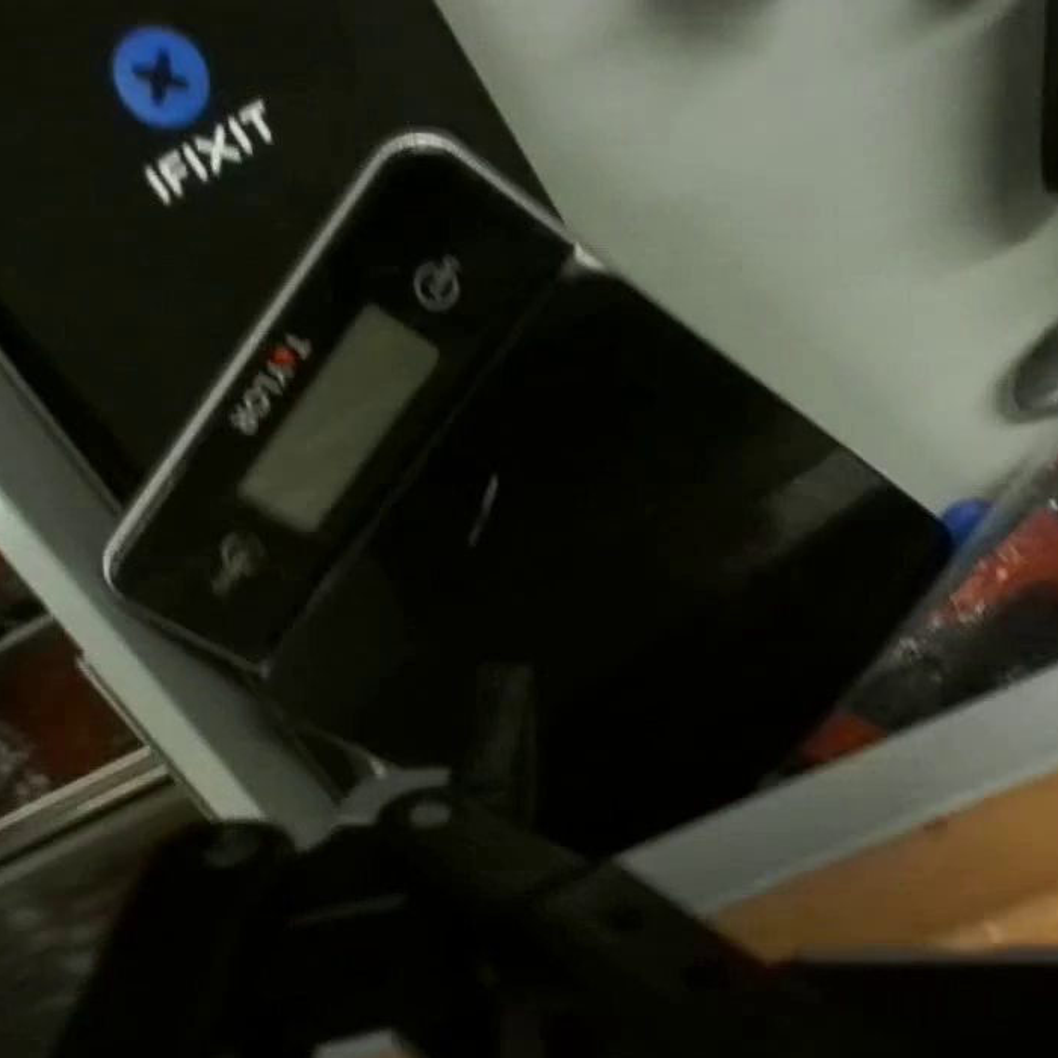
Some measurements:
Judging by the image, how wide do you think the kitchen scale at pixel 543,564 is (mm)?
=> 191 mm
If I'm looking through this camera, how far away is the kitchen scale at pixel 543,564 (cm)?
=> 29.6 cm
